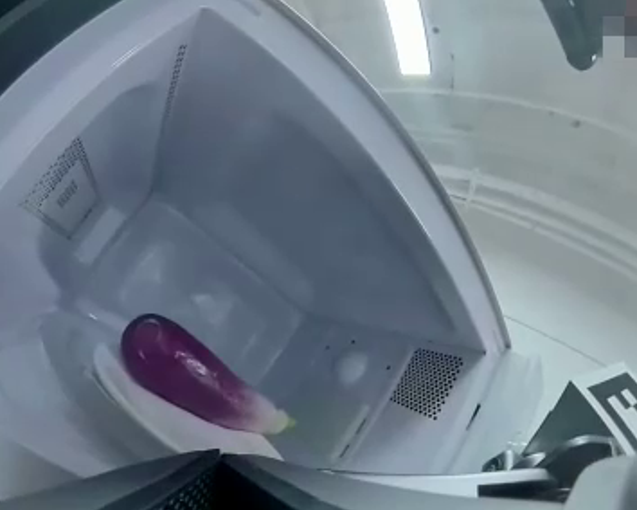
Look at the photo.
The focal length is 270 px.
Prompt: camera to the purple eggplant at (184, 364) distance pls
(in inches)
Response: 5.7 in

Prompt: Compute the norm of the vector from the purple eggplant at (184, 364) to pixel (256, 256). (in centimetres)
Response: 20.2 cm

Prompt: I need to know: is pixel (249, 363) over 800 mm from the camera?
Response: no

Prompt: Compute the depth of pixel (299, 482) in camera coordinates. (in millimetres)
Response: 67 mm

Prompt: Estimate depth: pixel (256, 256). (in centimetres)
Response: 33.5 cm

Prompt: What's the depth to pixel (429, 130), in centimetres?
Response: 246.9 cm

